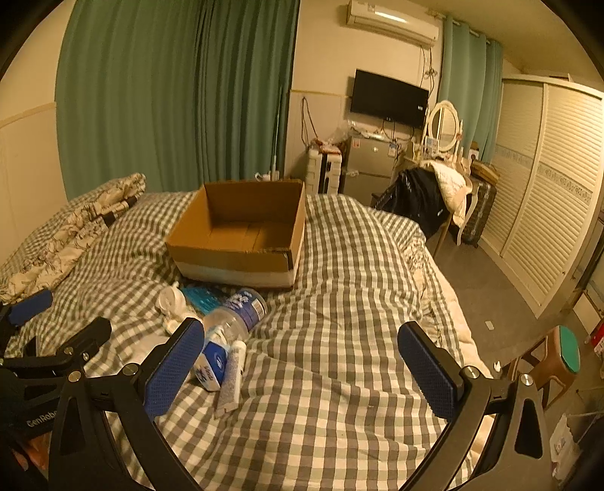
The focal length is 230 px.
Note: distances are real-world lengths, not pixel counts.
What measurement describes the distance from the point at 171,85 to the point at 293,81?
107.9cm

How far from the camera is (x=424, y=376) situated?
0.242 ft

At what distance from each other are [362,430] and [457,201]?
1.195m

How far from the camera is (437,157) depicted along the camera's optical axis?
1.765 meters

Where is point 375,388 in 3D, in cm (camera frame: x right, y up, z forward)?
(7.4, -13.7, 20.0)

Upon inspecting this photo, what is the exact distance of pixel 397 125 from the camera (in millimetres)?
1828

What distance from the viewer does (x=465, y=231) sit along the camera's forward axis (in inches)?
78.54

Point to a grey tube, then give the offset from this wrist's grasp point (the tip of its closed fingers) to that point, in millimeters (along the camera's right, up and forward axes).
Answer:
(233, 373), offset (-74, -93, 90)

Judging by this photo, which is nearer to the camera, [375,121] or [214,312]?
[214,312]

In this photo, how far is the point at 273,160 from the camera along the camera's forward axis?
2160 mm

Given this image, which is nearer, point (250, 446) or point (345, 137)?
point (250, 446)

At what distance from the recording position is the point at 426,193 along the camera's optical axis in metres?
1.064

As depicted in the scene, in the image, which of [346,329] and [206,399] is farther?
[346,329]

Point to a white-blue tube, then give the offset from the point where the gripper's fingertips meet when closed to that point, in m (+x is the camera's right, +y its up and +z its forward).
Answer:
[213,362], offset (-0.097, -0.081, 0.090)

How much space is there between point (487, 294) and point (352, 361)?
1878 millimetres

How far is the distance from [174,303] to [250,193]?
27.3 cm

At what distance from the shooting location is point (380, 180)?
181.8 centimetres

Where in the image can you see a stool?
(558, 358)

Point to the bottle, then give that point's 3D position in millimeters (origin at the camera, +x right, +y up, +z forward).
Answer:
(238,313), at (-87, -82, 303)

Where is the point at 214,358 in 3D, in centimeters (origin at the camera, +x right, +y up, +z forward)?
(-9.6, -11.5, 22.4)

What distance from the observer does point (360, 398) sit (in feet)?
0.607

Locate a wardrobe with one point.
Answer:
[547, 212]
